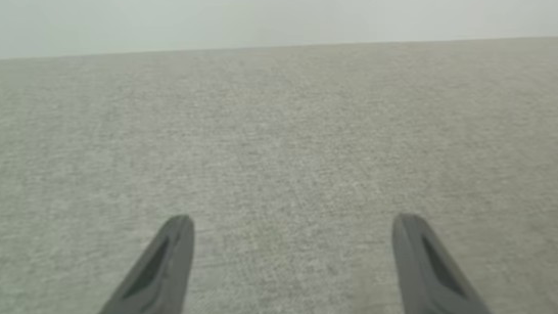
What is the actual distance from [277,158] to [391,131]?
5.1 centimetres

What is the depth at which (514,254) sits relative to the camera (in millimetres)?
137

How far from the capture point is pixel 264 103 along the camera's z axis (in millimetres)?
217

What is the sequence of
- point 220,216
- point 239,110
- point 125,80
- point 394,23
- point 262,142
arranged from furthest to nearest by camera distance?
point 394,23 > point 125,80 > point 239,110 > point 262,142 > point 220,216

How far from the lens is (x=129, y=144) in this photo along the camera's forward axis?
18.0 centimetres

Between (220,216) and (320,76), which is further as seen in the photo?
(320,76)

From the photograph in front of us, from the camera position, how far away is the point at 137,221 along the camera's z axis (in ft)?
0.470

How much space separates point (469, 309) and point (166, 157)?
0.398 feet

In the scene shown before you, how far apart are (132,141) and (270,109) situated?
59 millimetres

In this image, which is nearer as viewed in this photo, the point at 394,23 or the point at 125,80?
the point at 125,80

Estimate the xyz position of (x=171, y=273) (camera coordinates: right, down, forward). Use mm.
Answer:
(-19, 21, 86)

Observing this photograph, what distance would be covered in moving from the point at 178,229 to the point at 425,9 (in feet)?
1.538

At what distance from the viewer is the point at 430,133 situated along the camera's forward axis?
0.196 metres

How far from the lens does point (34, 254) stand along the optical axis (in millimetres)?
130

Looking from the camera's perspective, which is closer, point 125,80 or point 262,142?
point 262,142

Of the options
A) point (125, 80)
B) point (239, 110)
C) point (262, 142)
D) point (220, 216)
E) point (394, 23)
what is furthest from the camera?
point (394, 23)

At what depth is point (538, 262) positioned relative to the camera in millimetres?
135

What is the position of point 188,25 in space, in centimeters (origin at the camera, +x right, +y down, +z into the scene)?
(-8.1, -11.7, 45.6)

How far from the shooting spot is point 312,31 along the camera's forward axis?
0.487 metres

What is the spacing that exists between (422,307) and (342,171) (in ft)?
0.295

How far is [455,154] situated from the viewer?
0.595 ft

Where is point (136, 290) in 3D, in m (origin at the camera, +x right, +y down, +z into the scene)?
(-0.024, 0.023, 0.082)

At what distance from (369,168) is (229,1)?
1.070 ft
